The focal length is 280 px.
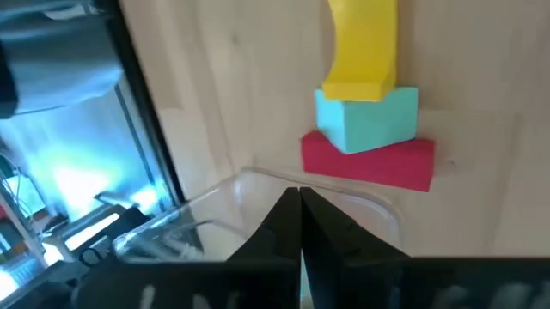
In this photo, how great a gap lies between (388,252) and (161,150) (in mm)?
291

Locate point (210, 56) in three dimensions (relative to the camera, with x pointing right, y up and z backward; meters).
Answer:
(-0.049, 0.074, -0.215)

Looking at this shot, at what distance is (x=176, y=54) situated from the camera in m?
0.24

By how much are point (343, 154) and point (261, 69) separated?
0.266ft

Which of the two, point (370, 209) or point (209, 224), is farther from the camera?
point (209, 224)

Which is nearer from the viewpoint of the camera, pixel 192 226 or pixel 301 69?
pixel 301 69

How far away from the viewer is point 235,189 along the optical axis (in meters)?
0.27

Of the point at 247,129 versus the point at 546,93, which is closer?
the point at 546,93

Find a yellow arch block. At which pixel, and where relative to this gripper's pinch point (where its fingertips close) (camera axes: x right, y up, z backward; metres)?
(361,47), offset (0.035, 0.073, -0.036)

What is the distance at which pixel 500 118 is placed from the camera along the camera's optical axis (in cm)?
13.0

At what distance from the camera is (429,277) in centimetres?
3.5

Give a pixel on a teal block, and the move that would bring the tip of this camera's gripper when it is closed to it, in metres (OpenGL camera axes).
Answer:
[368, 116], offset (0.040, 0.038, -0.040)

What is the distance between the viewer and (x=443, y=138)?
14.7 cm

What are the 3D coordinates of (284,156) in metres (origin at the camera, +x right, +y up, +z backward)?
(0.008, -0.003, -0.215)

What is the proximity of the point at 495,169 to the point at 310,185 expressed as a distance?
113mm

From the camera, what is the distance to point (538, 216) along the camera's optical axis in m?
0.14

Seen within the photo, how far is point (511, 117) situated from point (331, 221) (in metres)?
0.11

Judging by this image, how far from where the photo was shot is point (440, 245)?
172mm

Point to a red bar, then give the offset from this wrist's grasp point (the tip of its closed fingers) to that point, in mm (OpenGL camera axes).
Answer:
[368,161], offset (45, 13, -57)

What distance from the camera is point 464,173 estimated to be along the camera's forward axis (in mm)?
148
